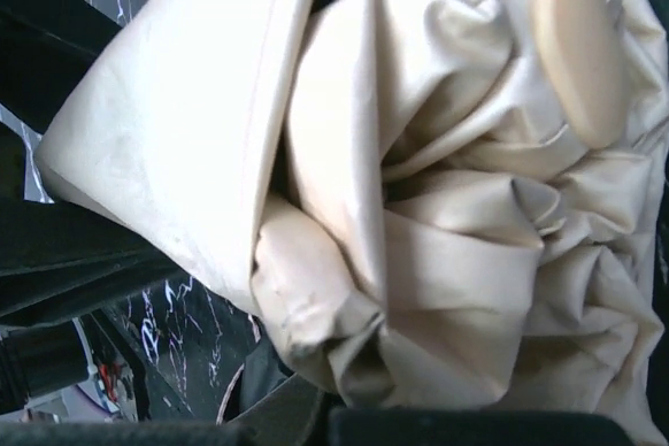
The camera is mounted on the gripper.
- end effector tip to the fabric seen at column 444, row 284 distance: 9 cm
